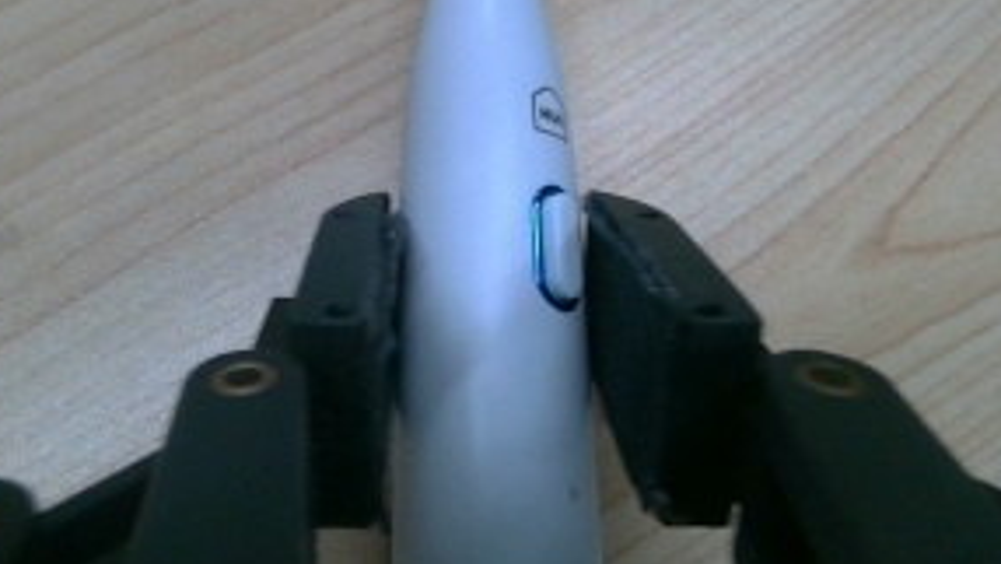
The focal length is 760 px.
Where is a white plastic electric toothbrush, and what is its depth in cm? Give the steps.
Location: (491, 320)
Opposite edges: (400, 213), (582, 213)
Size in the image = 582 - 400 = 182 px
Real size: about 2.2 cm
Distance = focal length * real size / size in the image = 760 * 2.2 / 182 = 9.2 cm
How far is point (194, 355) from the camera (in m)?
0.112
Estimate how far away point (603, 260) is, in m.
0.088
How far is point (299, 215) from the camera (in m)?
0.119
